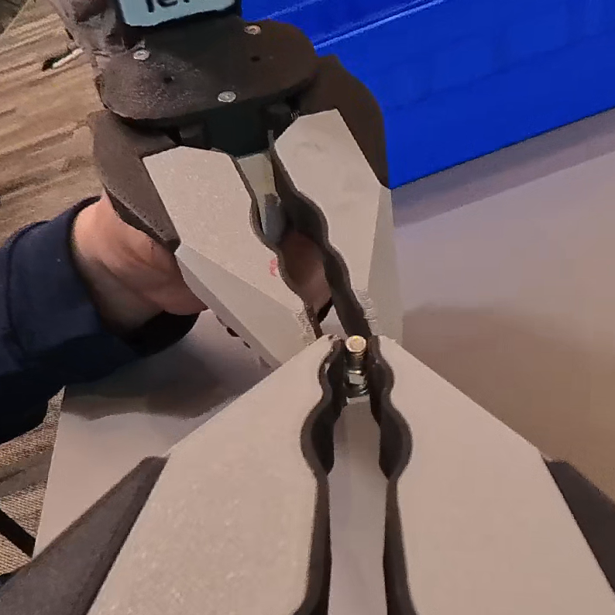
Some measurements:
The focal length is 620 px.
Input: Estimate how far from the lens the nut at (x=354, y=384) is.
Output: approx. 13.5 centimeters
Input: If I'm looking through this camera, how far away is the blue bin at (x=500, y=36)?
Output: approx. 37.7 centimeters
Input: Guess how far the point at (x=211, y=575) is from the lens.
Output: approx. 7.3 centimeters
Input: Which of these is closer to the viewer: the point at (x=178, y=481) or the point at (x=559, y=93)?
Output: the point at (x=178, y=481)
